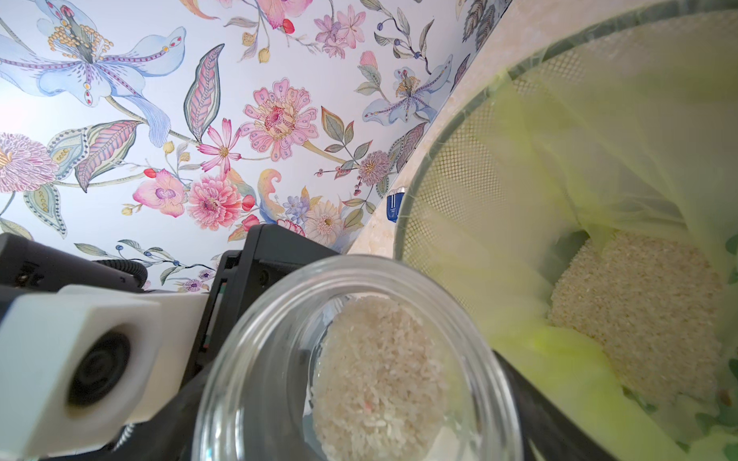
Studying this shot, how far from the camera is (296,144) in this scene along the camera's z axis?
0.568m

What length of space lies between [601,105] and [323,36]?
0.466m

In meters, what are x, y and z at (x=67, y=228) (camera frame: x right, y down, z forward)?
(-0.563, -0.004, 0.475)

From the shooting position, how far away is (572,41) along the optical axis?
6.25 inches

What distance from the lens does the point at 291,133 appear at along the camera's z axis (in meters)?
0.552

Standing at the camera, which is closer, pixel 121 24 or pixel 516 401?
pixel 516 401

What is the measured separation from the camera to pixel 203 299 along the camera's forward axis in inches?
5.19

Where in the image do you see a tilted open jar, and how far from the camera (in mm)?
[248,363], 85 mm

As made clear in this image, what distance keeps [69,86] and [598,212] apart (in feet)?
2.318

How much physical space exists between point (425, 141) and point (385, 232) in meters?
0.219

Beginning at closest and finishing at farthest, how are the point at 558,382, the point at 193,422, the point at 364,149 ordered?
the point at 193,422 → the point at 558,382 → the point at 364,149

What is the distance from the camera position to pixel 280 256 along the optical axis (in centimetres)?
12.8

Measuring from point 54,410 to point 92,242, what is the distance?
651mm

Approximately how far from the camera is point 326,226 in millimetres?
720

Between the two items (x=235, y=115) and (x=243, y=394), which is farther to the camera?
(x=235, y=115)

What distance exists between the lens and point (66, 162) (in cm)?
42.3

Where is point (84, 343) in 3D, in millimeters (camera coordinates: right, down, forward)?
(-68, 25, 62)

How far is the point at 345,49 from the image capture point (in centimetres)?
50.9
